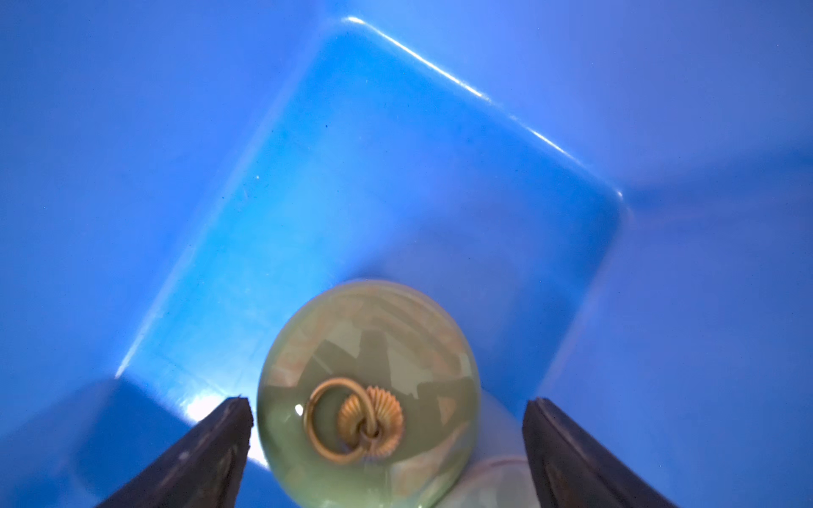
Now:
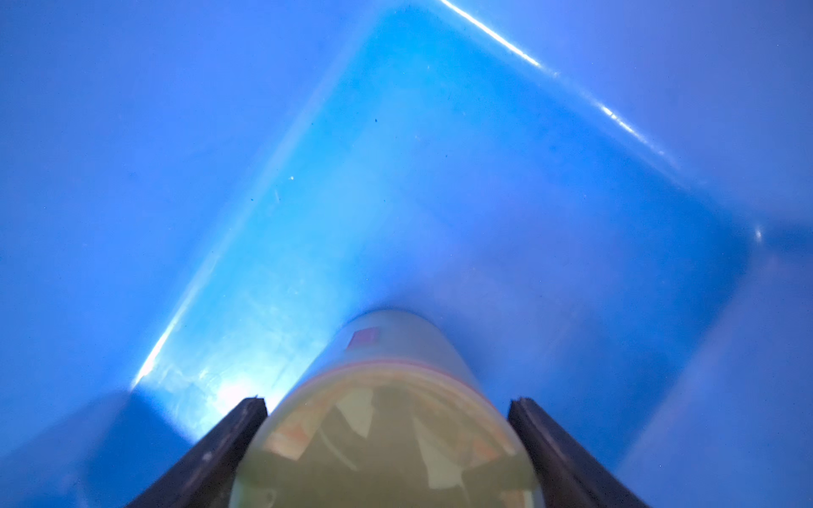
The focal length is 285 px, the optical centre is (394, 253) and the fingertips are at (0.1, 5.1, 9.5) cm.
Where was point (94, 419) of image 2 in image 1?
[83, 407]
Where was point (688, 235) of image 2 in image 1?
[575, 203]
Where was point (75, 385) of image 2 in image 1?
[65, 373]
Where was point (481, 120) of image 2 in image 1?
[413, 122]
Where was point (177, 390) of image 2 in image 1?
[162, 374]
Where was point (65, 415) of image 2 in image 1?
[56, 402]
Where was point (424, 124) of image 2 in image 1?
[367, 127]
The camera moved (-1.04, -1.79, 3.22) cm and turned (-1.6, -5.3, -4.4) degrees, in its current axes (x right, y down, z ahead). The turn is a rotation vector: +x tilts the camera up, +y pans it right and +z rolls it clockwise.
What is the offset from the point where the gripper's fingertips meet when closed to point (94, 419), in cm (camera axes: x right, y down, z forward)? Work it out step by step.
Same point in image 1: (83, 407)
Lens distortion: small
With the camera's turn undone = (83, 407) rotated by (1.6, 5.3, 4.4) degrees = (130, 363)
Parallax in y = 363 - 419 = -56 px
Pixels from centre = 363 - 253 = 110 px
Depth = (focal length * move down - pixels from centre * move ahead) / parallax = (285 * (-1.79) - 110 * 3.22) / (-56) = (-510.15 - 354.2) / (-56) = -864.35 / (-56) = 15.4 cm
Right of the camera ~ -16.2 cm
Down from the camera ~ 8.4 cm
From the fingertips = (right, down, depth) - fingertips = (-16.2, 8.4, 15.4) - (0.1, 5.1, 9.5) = (-16.3, 3.3, 5.9) cm
Would the fingertips close on that exact spot? no
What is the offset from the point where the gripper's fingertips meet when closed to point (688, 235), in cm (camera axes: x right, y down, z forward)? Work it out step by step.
Same point in image 1: (575, 203)
Lens distortion: small
With the camera's turn undone = (575, 203) rotated by (1.6, 5.3, 4.4) degrees = (619, 207)
Parallax in x = 619 - 688 = -69 px
Pixels from centre = 619 - 394 = 225 px
Depth = (focal length * move right - pixels from centre * move ahead) / parallax = (285 * (-1.04) - 225 * 3.22) / (-69) = (-296.4 - 724.5) / (-69) = -1020.9 / (-69) = 14.8 cm
Right of the camera = (x - centre x) * depth / focal length = (688 - 394) * 14.8 / 285 = 15.3 cm
Down from the camera = (y - centre y) * depth / focal length = (235 - 253) * 14.8 / 285 = -0.9 cm
From the fingertips = (right, down, depth) - fingertips = (15.3, -0.9, 14.8) - (0.1, 5.1, 9.5) = (15.2, -6.0, 5.3) cm
Would the fingertips close on that exact spot? no
